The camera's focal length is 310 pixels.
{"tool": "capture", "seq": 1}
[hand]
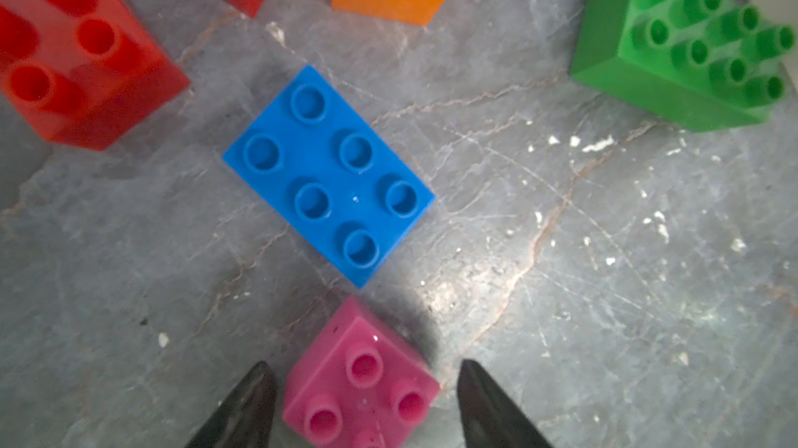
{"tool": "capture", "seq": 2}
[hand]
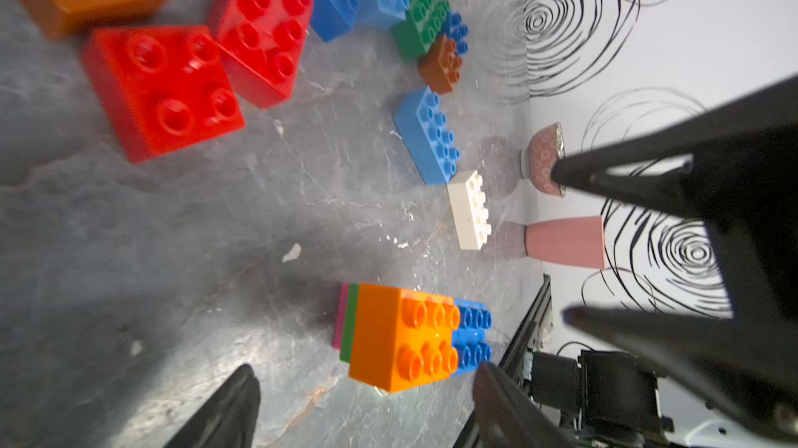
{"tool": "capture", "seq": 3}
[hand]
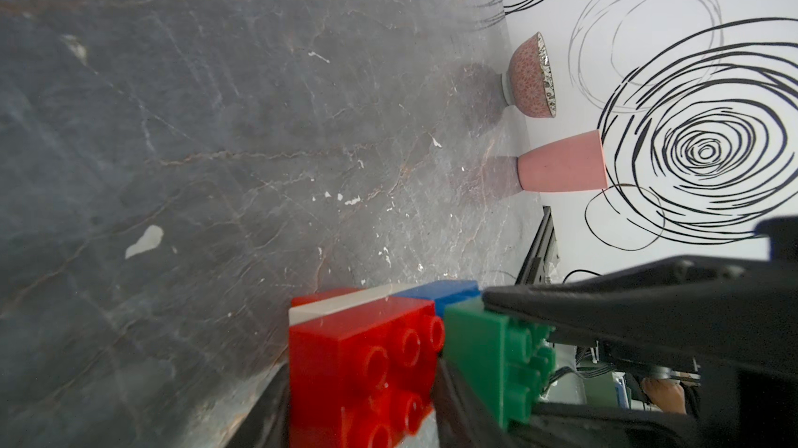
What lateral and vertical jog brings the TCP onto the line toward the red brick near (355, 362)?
0.2 cm left, then 2.4 cm up.
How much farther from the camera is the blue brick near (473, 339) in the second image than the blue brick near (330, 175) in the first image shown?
8.4 cm.
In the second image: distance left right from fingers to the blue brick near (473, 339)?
5.8 cm right.
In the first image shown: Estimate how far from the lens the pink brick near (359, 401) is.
8.3 cm.
